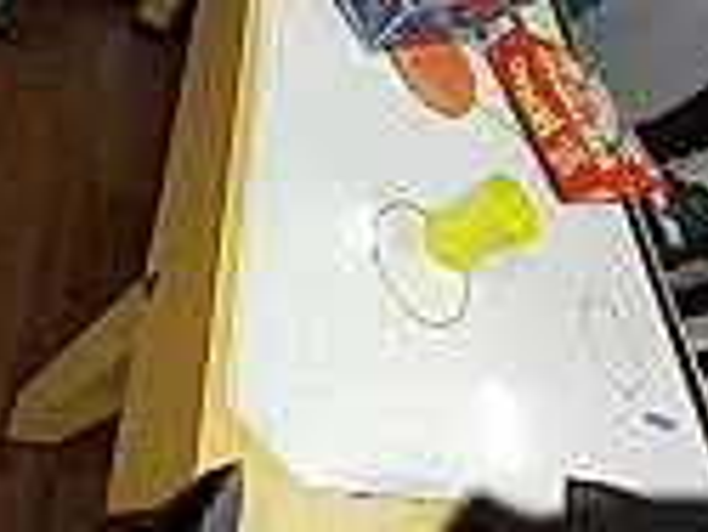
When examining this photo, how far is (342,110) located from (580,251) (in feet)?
1.376

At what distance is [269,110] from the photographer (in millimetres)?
426

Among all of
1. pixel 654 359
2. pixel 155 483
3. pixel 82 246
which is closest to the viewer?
pixel 155 483

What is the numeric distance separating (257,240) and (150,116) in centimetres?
111.4

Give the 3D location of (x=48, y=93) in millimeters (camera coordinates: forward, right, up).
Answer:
(1145, -715, 405)

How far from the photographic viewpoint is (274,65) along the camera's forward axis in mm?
454

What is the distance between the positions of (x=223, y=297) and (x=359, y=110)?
0.927 ft

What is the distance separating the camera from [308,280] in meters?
0.382

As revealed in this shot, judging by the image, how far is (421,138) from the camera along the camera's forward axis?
0.572 metres

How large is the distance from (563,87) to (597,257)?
0.251 meters

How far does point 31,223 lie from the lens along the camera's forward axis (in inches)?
39.51

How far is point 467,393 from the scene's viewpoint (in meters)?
0.454

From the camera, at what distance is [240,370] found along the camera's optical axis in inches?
12.44

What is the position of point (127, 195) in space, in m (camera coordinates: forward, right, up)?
(1.174, -0.536, 0.168)

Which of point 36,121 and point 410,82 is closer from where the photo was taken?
point 410,82

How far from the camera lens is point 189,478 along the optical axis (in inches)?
10.29

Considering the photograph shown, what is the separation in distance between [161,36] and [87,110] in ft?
1.259

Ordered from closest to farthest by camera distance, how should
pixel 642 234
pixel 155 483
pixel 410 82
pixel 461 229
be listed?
pixel 155 483 < pixel 461 229 < pixel 410 82 < pixel 642 234

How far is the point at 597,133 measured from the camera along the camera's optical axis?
778mm

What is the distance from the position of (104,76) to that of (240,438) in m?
1.264

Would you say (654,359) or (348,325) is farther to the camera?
(654,359)

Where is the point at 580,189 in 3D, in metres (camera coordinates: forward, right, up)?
(0.724, 0.305, 0.104)
